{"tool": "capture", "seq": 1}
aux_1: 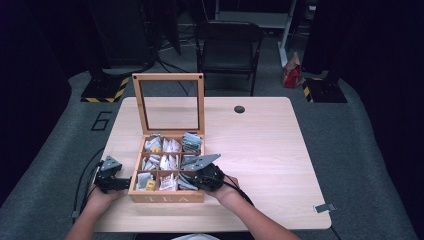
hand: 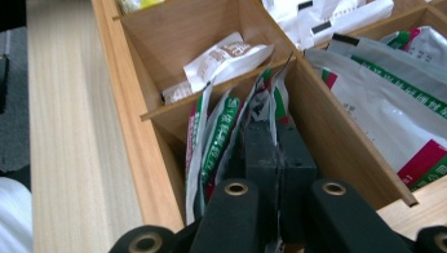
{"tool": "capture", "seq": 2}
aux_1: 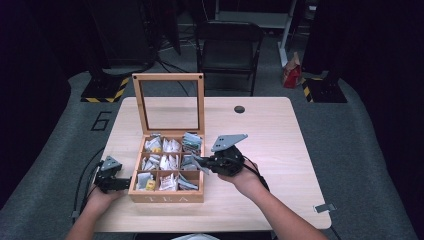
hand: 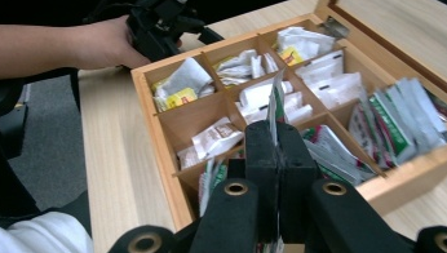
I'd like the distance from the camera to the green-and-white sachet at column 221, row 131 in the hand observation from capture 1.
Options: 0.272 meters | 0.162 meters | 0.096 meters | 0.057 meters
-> 0.096 meters
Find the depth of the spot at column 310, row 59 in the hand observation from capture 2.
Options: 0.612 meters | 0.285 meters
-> 0.285 meters
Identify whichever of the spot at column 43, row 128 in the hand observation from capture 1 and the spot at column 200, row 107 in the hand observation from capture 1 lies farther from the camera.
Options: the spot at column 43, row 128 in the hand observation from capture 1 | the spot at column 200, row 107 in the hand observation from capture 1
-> the spot at column 43, row 128 in the hand observation from capture 1
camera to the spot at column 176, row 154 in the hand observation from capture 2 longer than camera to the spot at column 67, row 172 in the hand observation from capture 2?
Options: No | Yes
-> No
